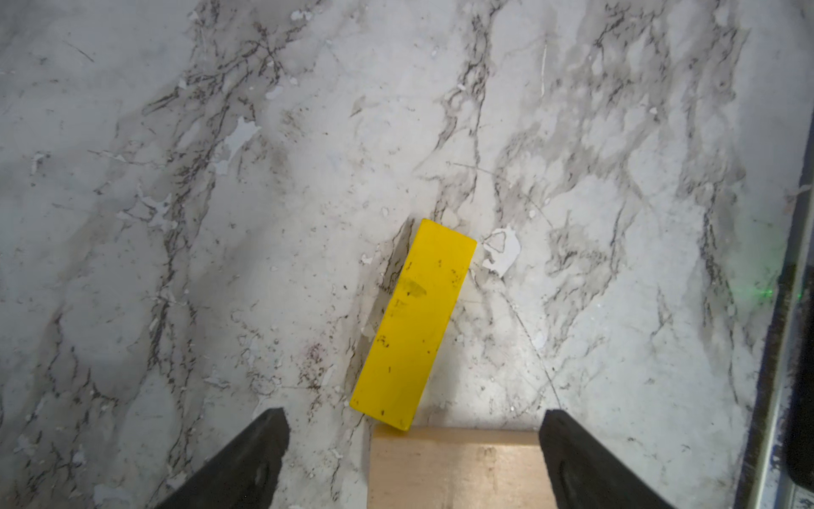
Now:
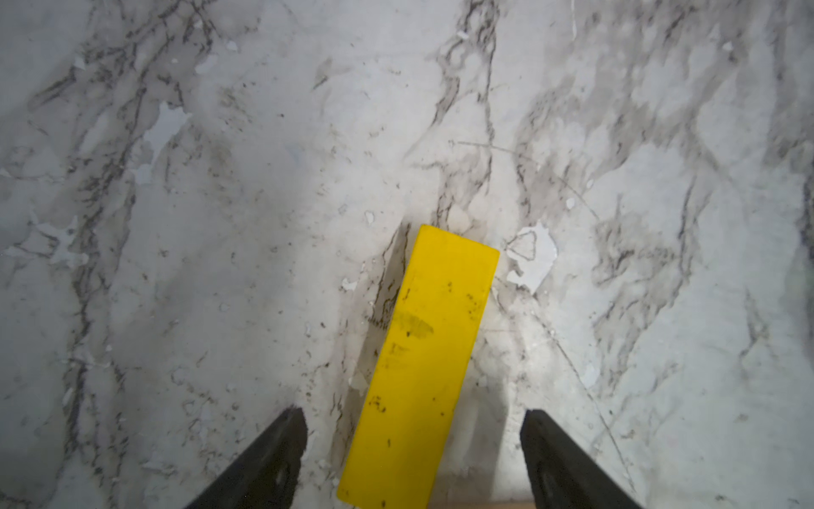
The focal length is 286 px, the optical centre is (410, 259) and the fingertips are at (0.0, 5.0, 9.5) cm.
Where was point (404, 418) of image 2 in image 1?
[401, 352]
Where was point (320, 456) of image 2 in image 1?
[336, 383]
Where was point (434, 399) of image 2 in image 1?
[424, 341]
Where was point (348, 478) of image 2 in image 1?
[358, 392]
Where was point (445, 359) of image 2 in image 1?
[433, 313]
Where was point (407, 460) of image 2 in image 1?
[402, 382]
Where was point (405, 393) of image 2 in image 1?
[403, 335]
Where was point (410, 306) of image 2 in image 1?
[411, 274]
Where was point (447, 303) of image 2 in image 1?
[437, 274]
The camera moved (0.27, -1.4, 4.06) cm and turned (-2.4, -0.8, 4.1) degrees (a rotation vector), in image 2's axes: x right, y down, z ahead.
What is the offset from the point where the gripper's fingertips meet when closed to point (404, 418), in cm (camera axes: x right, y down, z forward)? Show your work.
In image 1: (401, 352)
Lens distortion: small
Corrected for the turn = (401, 352) rotated by (2.4, 0.8, -4.1) degrees = (411, 339)
Parallax in y = 339 - 418 = -79 px
Pixels from centre = 339 - 259 = 80 px
Depth = (focal length · move down - pixels from centre · move ahead) / parallax = (286 · (-1.4) - 80 · 4.06) / (-79) = (-400.4 - 324.8) / (-79) = -725.2 / (-79) = 9.2 cm
Right of the camera ≈ -0.2 cm
Down from the camera ≈ 4.8 cm
Offset = (right, down, depth) - fingertips = (-0.2, 4.8, 9.2) - (0.0, 5.0, 9.5) = (-0.2, -0.2, -0.3) cm
If I closed now, would that point be between the fingertips? yes
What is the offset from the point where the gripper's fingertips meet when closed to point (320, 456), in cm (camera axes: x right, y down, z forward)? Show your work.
In image 1: (336, 383)
Lens distortion: small
Corrected for the turn = (336, 383) rotated by (2.4, 0.8, -4.1) degrees = (350, 373)
Parallax in y = 373 - 456 = -83 px
Pixels from centre = 373 - 259 = 114 px
Depth = (focal length · move down - pixels from centre · move ahead) / parallax = (286 · (-1.4) - 114 · 4.06) / (-83) = (-400.4 - 462.84) / (-83) = -863.24 / (-83) = 10.4 cm
Right of the camera ≈ -3.3 cm
Down from the camera ≈ 6.7 cm
Offset = (right, down, depth) - fingertips = (-3.3, 6.7, 10.4) - (0.0, 5.0, 9.5) = (-3.3, 1.7, 0.9) cm
If I closed now, would that point be between the fingertips? no
